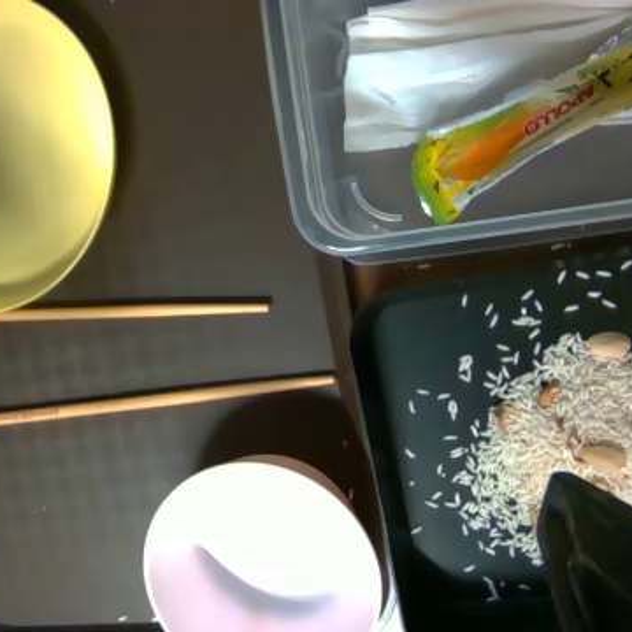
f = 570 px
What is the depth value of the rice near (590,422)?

I'd estimate 11.0 inches.

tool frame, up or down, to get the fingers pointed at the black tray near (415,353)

Go down.

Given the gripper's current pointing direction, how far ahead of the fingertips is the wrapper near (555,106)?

About 7.5 inches.

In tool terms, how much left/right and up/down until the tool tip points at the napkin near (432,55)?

Slide 3.2 inches right and 2.8 inches up.

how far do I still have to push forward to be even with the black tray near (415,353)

About 7.5 inches along the axis.

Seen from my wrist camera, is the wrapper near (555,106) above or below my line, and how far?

You need 2.0 inches up.

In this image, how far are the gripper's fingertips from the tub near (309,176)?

Looks like 5.8 inches.

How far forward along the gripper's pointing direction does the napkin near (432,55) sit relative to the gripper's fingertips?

The napkin near (432,55): 8.3 inches.

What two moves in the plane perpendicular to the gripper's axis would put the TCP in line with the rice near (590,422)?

You'd move 6.5 inches right and 3.7 inches down.

